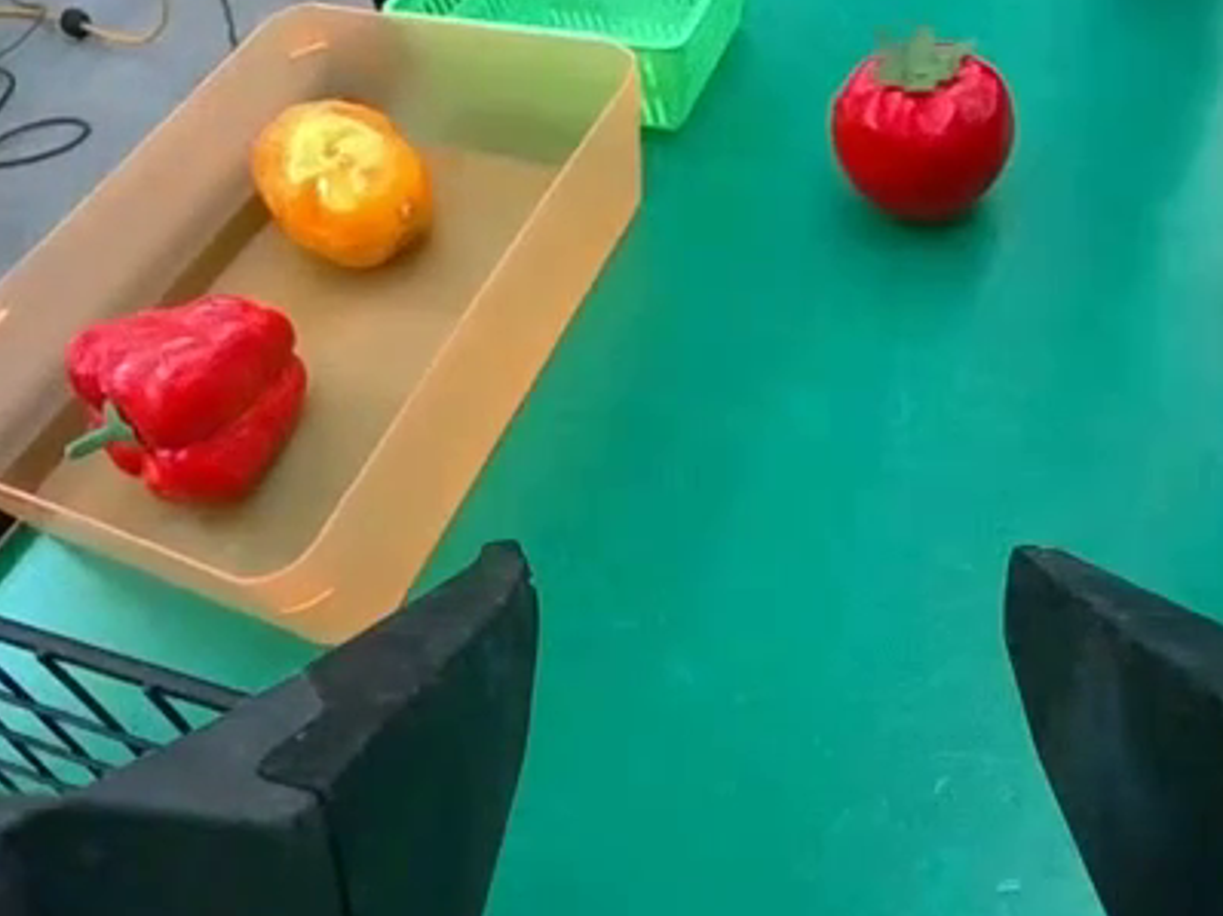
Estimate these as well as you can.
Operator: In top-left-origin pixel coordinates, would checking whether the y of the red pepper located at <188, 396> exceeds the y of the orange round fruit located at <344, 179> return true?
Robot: Yes
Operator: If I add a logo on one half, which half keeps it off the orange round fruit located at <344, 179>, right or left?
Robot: Right
